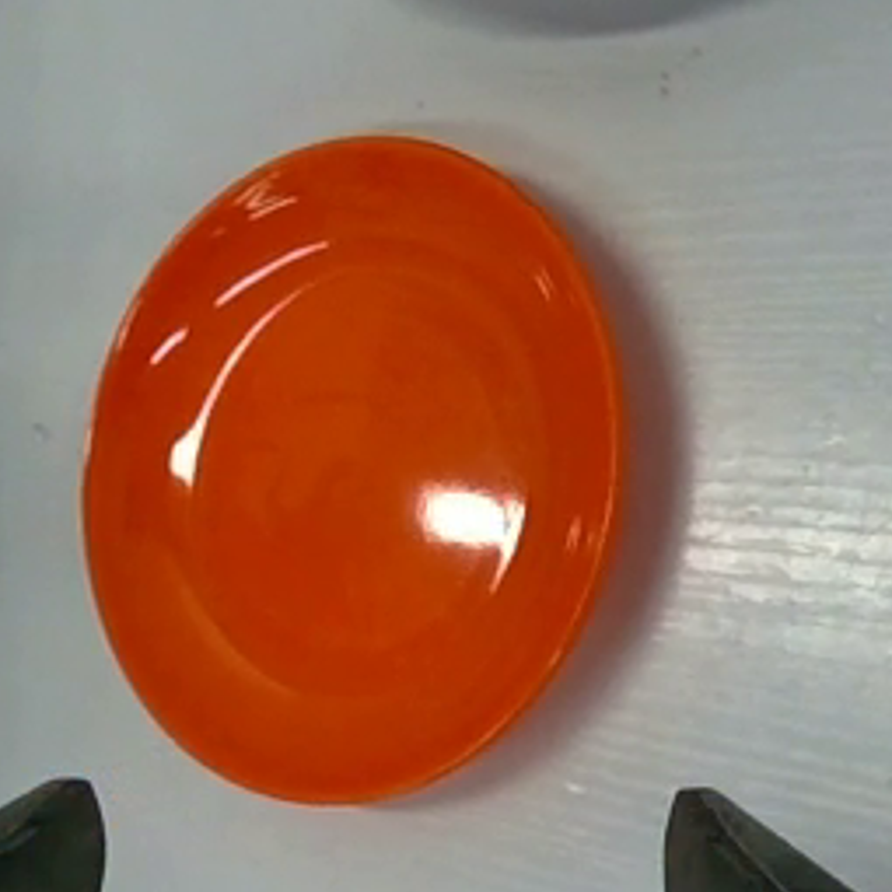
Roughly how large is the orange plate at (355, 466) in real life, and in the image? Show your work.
Physical span ~ 14.9 cm
Edge pixels: (355, 138), (355, 802)
Span in the image = 802 - 138 = 664 px
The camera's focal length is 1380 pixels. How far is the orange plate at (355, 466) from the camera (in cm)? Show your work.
Depth = focal length * physical span / span in the image = 1380 * 14.9 / 664 = 31.0 cm
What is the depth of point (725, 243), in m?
0.278
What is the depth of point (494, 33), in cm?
30.9
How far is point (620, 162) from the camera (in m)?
0.291
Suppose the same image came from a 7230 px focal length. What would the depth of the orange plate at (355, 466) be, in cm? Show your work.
Depth = focal length * physical span / span in the image = 7230 * 14.9 / 664 = 162.2 cm
